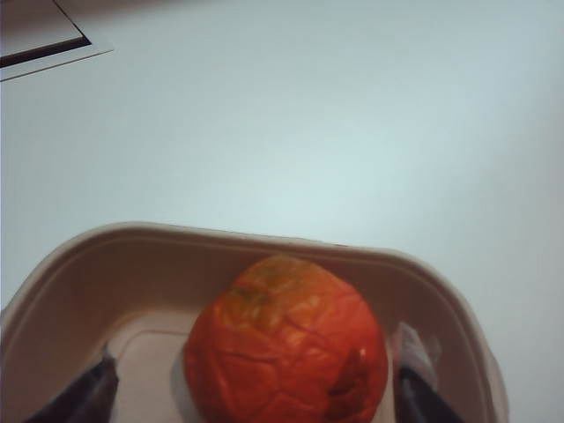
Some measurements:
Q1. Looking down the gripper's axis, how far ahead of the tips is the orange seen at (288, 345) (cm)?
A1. 2.5 centimetres.

